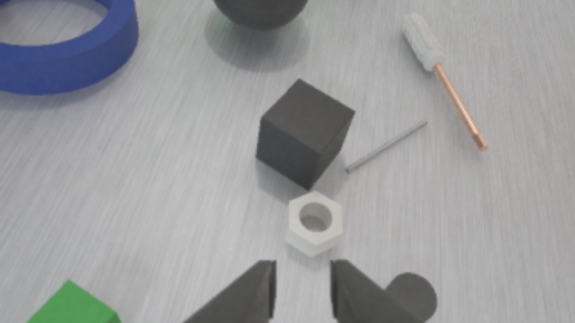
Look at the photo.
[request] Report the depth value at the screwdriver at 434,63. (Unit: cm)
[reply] 30.7 centimetres
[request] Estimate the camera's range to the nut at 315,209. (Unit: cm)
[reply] 23.7 centimetres
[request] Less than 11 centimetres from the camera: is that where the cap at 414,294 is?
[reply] No
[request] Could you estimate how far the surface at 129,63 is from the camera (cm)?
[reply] 28.5 centimetres
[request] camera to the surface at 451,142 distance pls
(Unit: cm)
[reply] 28.4 centimetres
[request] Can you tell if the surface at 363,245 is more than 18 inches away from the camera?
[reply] No
